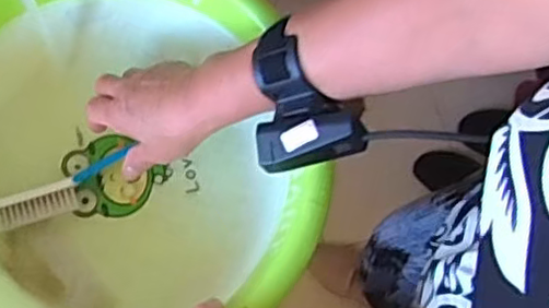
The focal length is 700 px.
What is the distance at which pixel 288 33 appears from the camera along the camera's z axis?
18.78 inches

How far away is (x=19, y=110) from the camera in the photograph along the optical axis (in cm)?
63.6

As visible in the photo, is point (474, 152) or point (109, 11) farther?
point (474, 152)

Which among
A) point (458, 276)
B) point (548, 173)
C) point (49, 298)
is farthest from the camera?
point (49, 298)

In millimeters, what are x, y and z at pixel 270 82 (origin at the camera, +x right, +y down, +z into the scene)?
(-3, -48, 472)

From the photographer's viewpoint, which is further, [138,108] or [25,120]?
[25,120]

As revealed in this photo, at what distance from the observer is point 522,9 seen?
1.245 ft

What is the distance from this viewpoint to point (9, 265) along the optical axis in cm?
59.8

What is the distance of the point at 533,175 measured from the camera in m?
0.366

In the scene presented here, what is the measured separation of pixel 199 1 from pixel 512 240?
332mm

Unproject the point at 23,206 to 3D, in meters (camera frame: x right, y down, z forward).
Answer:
(-0.221, 0.047, 0.595)

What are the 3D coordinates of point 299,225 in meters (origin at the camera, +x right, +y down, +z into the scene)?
(0.017, 0.053, 0.525)

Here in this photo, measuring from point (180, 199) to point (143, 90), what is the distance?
13.7 centimetres

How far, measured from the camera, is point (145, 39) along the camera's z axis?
658 mm

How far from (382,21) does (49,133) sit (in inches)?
14.01

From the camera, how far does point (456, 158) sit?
55.65 inches

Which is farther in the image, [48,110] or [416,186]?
[416,186]

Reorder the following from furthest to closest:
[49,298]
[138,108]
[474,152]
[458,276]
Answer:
[474,152], [49,298], [138,108], [458,276]

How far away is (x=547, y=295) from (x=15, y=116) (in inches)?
18.93

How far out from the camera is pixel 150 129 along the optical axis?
1.758 feet

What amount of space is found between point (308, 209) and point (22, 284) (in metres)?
0.265

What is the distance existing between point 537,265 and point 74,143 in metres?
0.437

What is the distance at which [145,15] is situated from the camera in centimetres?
63.3
